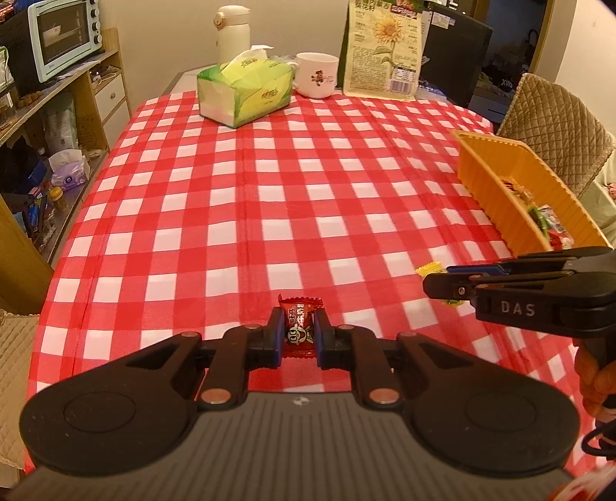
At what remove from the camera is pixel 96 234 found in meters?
0.262

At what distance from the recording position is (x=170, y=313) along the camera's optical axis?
0.713 feet

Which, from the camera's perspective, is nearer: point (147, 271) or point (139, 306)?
point (139, 306)

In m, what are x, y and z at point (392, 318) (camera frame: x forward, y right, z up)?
(0.233, 0.079, -0.064)

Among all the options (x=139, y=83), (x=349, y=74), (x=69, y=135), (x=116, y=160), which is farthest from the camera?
(x=139, y=83)

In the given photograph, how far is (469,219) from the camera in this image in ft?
1.072

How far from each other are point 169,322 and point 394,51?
26.18 inches

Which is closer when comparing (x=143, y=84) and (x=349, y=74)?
(x=349, y=74)

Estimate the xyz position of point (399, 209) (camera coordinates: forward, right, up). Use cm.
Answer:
(32.4, 11.7, 4.1)

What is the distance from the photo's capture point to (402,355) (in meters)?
0.086

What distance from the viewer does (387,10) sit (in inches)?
18.19

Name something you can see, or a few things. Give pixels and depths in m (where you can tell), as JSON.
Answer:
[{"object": "white mug", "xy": [317, 75], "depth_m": 0.479}, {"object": "red wrapped candy", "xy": [299, 328], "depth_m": 0.136}, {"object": "sunflower-seed bag", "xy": [385, 46], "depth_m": 0.506}, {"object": "white flask", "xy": [231, 32], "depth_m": 0.424}, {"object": "yellow candy", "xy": [431, 267]}, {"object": "quilted chair", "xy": [554, 123]}]

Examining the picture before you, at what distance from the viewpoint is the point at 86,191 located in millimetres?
779

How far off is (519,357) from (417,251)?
0.159 metres

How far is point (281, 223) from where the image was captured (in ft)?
0.960

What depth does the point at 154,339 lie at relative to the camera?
0.658 ft

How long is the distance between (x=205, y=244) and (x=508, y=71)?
4.424 metres

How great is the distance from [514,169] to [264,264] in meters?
0.482
